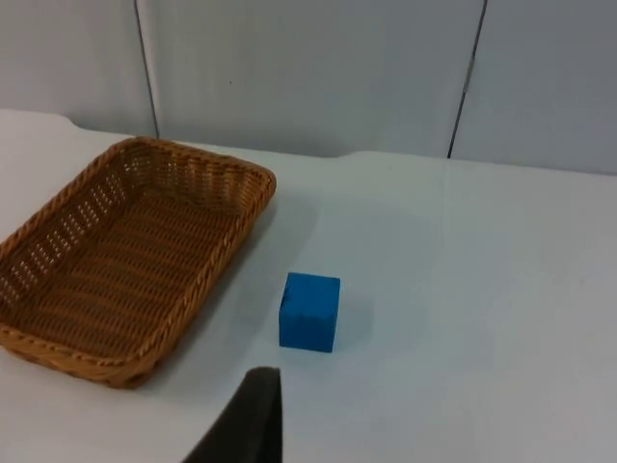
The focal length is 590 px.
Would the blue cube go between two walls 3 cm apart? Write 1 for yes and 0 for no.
0
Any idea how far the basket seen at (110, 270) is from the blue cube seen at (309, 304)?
21.5 cm
